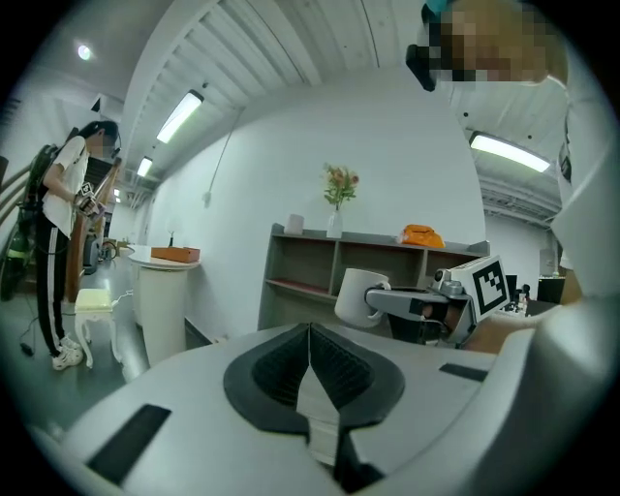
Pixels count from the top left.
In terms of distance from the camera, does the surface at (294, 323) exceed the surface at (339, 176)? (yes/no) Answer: Yes.
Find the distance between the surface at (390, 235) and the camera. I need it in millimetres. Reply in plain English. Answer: 586 millimetres, roughly.
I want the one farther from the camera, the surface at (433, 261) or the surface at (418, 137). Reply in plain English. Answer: The surface at (418, 137) is the more distant one.
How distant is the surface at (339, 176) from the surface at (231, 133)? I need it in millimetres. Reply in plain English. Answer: About 1751 millimetres.
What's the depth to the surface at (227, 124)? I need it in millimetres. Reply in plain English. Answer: Around 1481 millimetres.
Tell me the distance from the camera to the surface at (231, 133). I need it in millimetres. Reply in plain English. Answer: Roughly 1362 millimetres.
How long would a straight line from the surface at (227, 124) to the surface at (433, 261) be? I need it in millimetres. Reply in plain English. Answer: Roughly 2592 millimetres.
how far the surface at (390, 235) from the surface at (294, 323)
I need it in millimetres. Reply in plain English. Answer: ~624 millimetres
